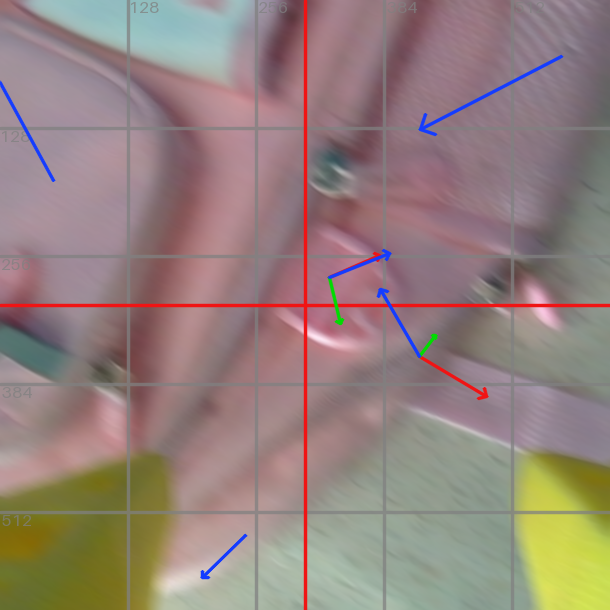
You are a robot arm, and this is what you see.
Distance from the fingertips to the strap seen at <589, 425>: 134 millimeters.
